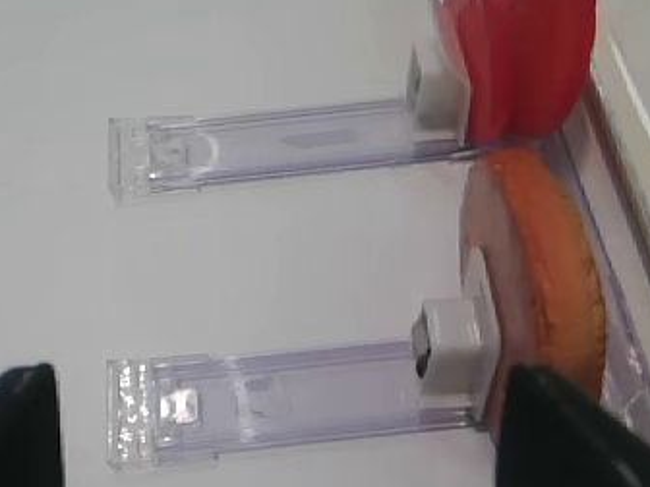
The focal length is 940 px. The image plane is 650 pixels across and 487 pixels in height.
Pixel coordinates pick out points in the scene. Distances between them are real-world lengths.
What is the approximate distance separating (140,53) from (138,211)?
0.292ft

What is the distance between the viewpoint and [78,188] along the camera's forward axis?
385 mm

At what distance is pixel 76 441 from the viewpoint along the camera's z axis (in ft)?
1.07

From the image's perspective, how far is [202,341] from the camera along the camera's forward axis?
13.68 inches

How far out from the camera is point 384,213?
0.38 meters

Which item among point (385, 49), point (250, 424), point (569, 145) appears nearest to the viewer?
point (250, 424)

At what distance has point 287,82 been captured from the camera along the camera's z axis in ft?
1.36

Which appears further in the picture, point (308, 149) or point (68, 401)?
point (308, 149)

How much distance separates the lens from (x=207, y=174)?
388 millimetres

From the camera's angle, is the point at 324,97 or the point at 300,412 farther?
the point at 324,97

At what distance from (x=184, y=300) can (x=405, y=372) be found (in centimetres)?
8.6

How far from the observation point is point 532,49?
0.34m

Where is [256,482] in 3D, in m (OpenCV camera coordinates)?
(-0.023, 0.079, 0.320)

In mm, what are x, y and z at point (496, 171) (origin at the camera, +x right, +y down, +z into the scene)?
(49, -21, 276)

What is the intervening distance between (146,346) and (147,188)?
7.2 cm

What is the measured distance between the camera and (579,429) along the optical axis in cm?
10.0

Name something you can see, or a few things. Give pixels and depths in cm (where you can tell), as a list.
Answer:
- clear holder (271, 402)
- tomato slices (527, 24): 33.2 cm
- upright bun (546, 281): 25.0 cm

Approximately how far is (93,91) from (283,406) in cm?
17.2
